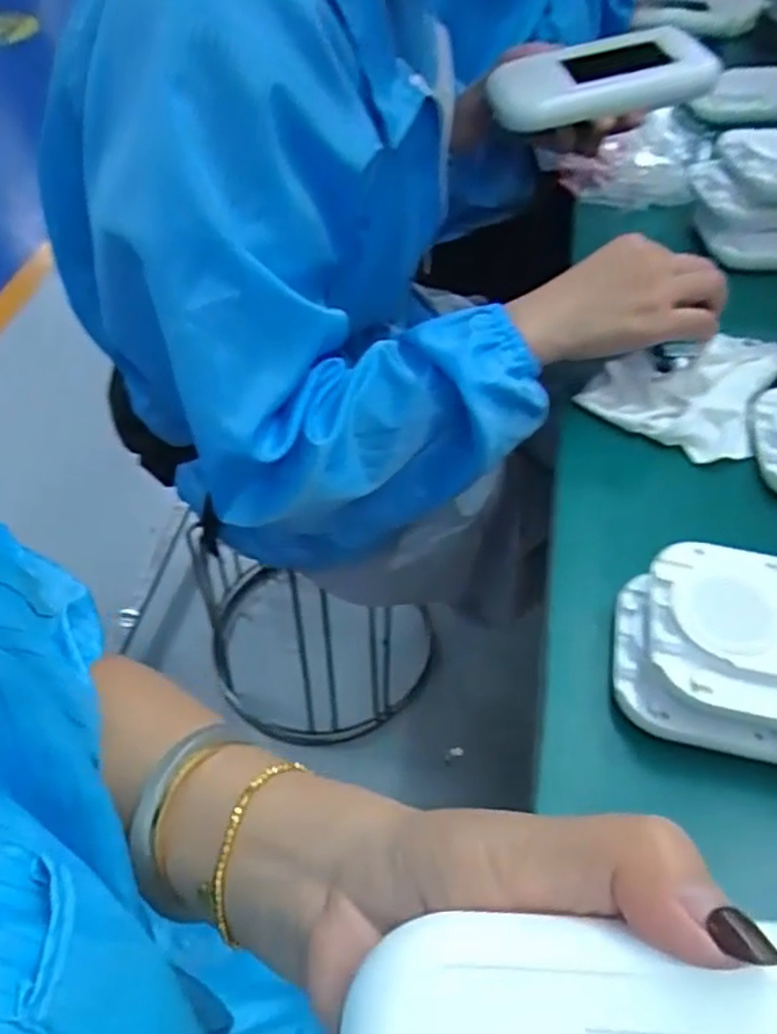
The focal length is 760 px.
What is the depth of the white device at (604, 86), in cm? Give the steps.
Edges: (489, 105), (715, 55)
True size ≈ 17.2 cm
Apparent size = √((715 − 489)² + (105 − 55)²) = 231 px
Distance from the camera = focal length × true size / apparent size = 760 × 17.2 / 231 = 56.6 cm
